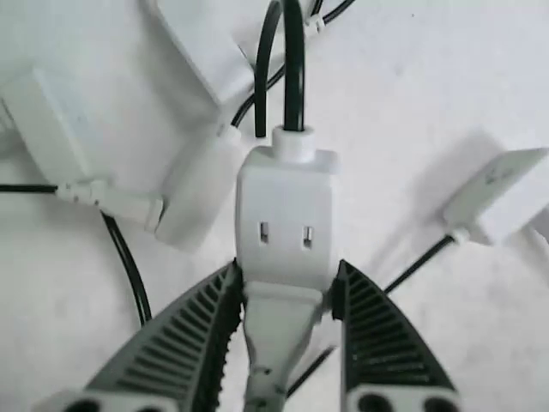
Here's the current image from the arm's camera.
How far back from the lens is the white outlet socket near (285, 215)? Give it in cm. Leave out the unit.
10.4
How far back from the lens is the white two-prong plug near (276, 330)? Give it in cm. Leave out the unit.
10.6
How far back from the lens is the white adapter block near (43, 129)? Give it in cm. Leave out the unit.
17.1
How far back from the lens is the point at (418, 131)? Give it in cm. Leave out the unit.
19.8
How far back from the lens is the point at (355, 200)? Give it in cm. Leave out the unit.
19.7
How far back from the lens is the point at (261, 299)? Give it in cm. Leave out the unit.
11.1
